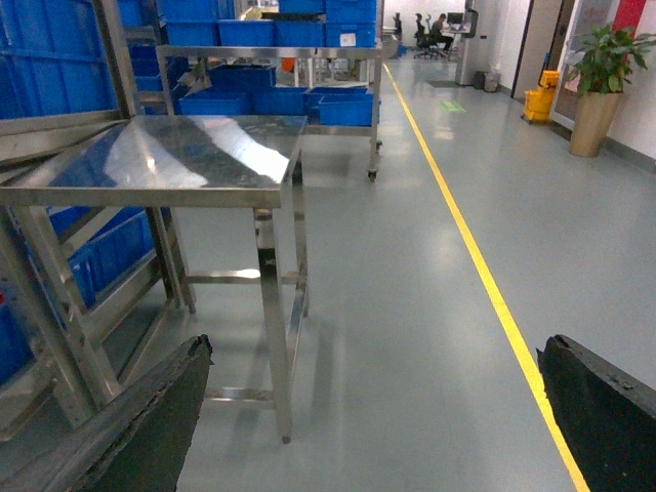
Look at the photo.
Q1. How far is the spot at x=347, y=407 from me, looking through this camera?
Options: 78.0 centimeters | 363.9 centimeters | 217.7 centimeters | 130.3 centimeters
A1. 130.3 centimeters

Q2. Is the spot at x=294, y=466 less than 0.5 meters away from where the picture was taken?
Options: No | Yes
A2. No

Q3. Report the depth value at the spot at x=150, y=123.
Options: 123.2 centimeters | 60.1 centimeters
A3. 123.2 centimeters

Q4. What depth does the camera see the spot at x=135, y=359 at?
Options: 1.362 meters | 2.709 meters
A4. 1.362 meters

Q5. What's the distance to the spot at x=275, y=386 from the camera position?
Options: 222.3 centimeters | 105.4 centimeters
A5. 105.4 centimeters

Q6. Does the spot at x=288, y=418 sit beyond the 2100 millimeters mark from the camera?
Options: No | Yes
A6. No

